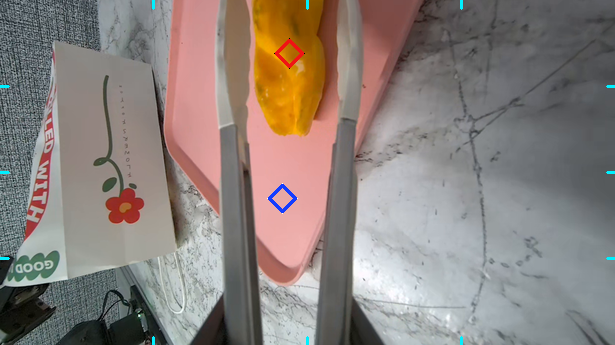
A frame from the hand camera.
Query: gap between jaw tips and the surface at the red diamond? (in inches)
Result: About 4.8 in
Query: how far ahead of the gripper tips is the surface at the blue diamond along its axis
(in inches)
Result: About 4.5 in
